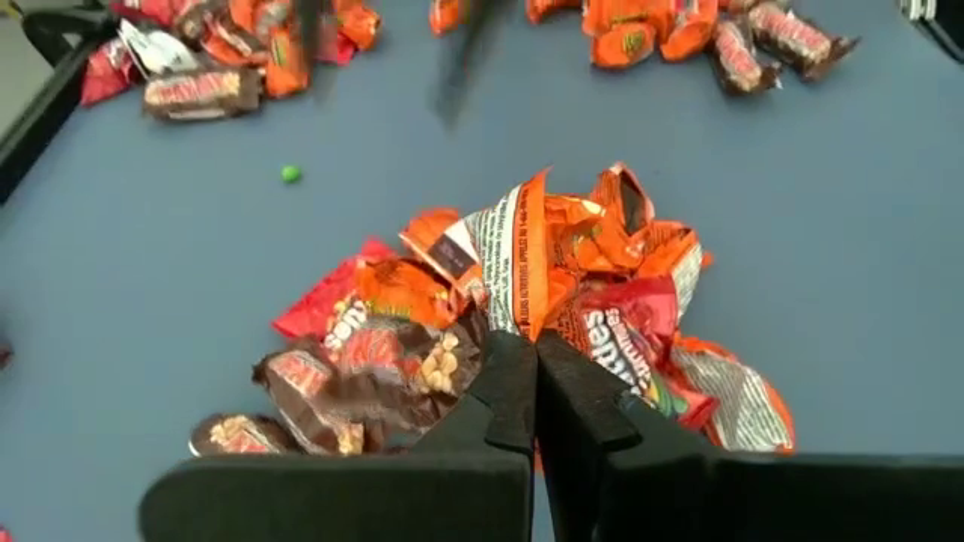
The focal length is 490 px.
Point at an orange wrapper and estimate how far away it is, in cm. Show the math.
Location: (621, 47)
Endpoints: (591, 45), (652, 45)
Apparent size = 652 − 591 = 61 px
Actual size ≈ 4.9 cm
Depth = focal length × actual size / apparent size = 490 × 4.9 / 61 = 39.4 cm
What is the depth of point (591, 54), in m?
0.408
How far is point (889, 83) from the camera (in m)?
0.365
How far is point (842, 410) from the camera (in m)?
0.237
